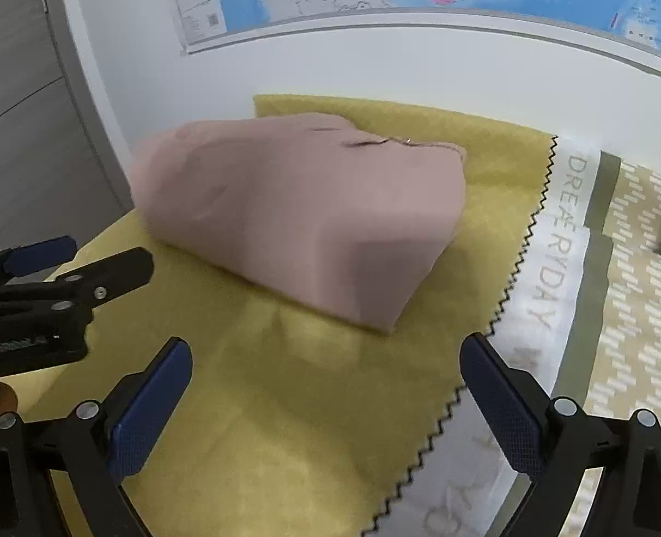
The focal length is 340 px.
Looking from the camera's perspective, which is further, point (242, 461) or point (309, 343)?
point (309, 343)

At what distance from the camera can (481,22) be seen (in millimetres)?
212

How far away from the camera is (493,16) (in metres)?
0.201

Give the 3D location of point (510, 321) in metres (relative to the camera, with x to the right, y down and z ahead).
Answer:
(0.110, 0.033, 0.182)

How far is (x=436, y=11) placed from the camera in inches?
8.99

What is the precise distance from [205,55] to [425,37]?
0.387 m

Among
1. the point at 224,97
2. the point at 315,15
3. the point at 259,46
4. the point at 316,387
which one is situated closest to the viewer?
the point at 316,387

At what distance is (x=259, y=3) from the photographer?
1.067 ft

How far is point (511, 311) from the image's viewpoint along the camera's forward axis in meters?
0.187

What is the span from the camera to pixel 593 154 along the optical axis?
223mm

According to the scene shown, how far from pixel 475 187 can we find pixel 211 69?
462mm

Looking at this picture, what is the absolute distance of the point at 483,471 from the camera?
0.126 m

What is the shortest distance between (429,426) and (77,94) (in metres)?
1.346

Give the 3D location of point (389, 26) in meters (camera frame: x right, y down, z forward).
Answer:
(0.061, -0.239, 0.267)

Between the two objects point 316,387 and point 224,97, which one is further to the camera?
point 224,97

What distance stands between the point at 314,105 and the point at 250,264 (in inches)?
10.45

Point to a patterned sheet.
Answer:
(649, 302)

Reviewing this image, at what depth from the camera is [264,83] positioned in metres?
0.423
